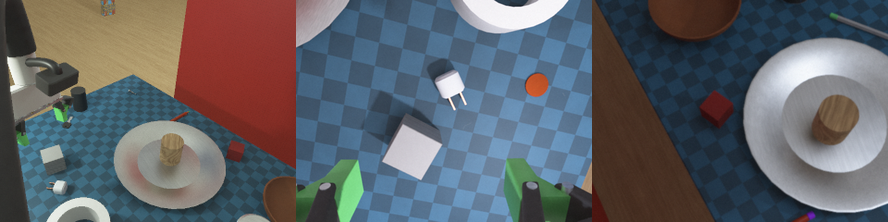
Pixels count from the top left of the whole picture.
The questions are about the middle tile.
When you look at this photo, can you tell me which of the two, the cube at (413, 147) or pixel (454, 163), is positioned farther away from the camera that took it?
Pixel (454, 163).

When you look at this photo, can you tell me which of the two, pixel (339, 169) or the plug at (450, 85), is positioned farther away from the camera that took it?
The plug at (450, 85).

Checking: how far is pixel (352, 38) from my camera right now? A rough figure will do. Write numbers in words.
Ten inches.

